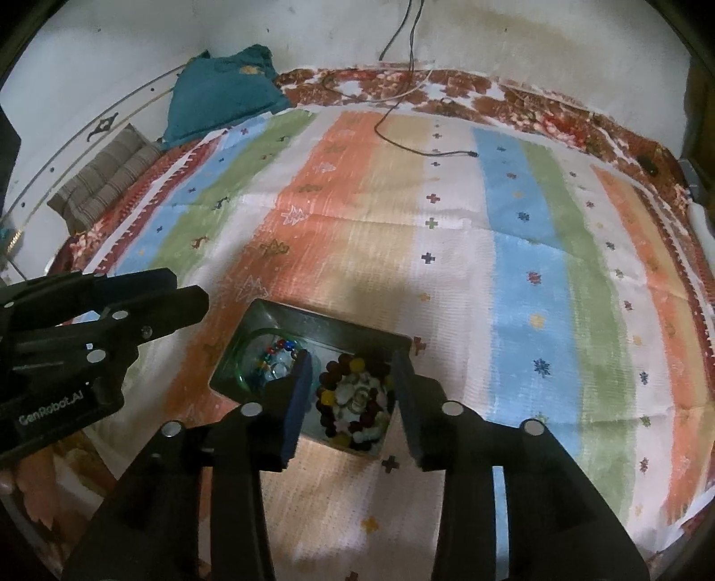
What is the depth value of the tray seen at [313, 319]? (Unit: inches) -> 8.7
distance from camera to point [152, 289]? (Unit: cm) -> 11.9
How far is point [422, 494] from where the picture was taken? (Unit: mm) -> 174
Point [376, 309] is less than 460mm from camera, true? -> Yep
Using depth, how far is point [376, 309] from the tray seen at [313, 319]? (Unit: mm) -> 83
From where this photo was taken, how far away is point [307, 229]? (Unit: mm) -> 354
